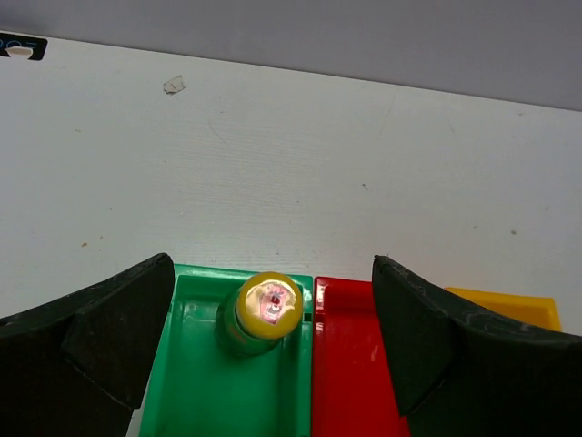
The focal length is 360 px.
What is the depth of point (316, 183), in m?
0.428
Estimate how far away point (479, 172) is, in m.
0.482
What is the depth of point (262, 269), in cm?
37.8
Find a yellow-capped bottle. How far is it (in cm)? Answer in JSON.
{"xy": [255, 316], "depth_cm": 17.3}
